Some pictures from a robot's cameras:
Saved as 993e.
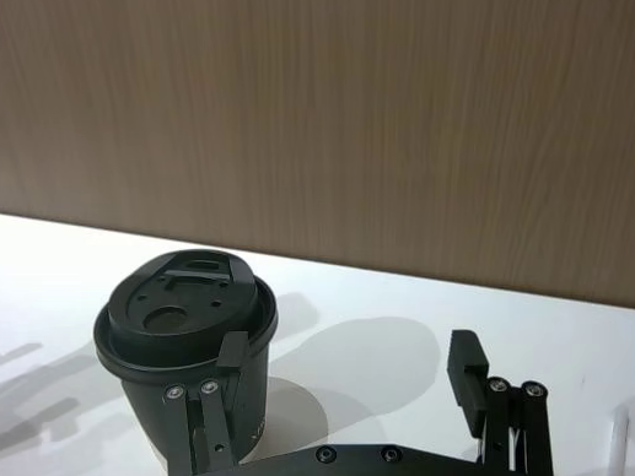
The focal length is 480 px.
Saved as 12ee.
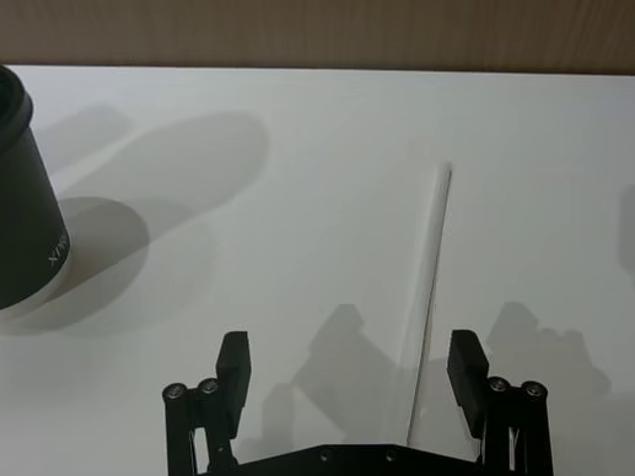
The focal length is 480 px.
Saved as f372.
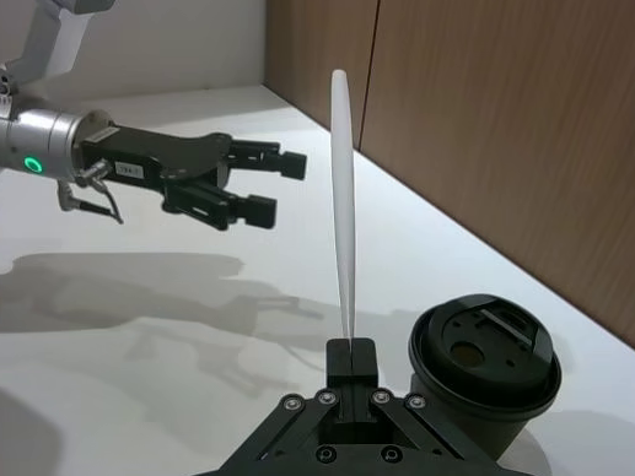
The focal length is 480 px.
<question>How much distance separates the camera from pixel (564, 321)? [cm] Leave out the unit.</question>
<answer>46.5</answer>
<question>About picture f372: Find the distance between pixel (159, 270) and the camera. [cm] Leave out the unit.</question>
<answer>47.6</answer>
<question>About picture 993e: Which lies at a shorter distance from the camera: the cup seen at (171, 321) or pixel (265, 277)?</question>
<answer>cup seen at (171, 321)</answer>
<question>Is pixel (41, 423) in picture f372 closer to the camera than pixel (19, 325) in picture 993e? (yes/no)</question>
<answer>Yes</answer>
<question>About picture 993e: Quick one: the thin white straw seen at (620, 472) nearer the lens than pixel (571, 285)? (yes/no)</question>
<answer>Yes</answer>
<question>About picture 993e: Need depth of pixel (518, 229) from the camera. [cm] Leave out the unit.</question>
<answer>40.0</answer>
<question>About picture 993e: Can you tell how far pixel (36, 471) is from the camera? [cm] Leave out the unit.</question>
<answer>27.1</answer>
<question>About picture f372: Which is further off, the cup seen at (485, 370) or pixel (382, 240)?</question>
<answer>pixel (382, 240)</answer>
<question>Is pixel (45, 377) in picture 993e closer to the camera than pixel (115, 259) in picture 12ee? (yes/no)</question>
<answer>No</answer>
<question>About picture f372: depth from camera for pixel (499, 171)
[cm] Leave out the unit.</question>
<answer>53.4</answer>
